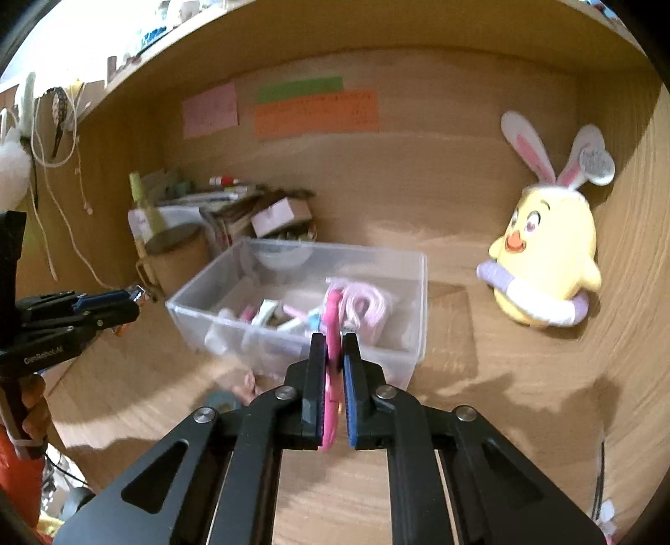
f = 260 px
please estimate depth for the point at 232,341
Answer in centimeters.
23.9 centimeters.
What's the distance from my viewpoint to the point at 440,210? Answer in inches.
14.1 inches.
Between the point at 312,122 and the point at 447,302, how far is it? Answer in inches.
13.1 inches.
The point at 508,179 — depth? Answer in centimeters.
29.2 centimeters.
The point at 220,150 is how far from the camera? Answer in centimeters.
41.6 centimeters.
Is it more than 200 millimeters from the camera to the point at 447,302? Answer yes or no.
Yes.
